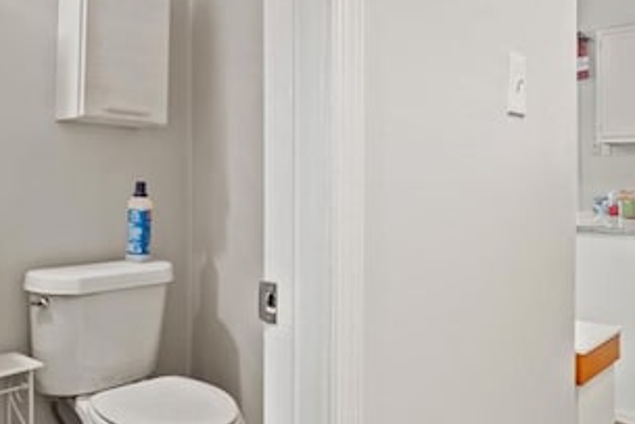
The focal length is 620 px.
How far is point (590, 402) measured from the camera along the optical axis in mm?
1569

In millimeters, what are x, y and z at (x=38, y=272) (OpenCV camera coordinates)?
(-856, 183, 2026)

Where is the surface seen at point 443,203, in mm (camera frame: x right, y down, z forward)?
(211, -15, 1002)

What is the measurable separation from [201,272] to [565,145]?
1.55 m

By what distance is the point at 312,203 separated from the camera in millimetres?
820

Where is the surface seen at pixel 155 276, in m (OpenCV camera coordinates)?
(-0.53, 0.21, 2.13)

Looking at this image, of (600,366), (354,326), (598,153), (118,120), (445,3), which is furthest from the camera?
(598,153)

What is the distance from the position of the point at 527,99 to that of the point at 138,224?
58.1 inches

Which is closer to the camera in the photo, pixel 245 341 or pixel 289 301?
pixel 289 301

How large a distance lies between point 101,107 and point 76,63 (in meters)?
0.16

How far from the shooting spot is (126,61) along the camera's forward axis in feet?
6.98

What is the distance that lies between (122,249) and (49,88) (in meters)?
0.61

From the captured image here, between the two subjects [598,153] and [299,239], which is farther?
[598,153]

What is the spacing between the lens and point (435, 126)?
975 mm

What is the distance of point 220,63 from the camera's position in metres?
2.37

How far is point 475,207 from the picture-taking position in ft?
3.53

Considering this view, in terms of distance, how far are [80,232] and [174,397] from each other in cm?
68

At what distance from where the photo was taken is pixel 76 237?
2.21m

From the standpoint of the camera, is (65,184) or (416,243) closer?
(416,243)

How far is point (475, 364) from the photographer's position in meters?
1.09

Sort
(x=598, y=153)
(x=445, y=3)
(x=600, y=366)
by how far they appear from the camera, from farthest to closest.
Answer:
(x=598, y=153)
(x=600, y=366)
(x=445, y=3)

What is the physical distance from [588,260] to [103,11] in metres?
2.26

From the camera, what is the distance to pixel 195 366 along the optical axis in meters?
2.51
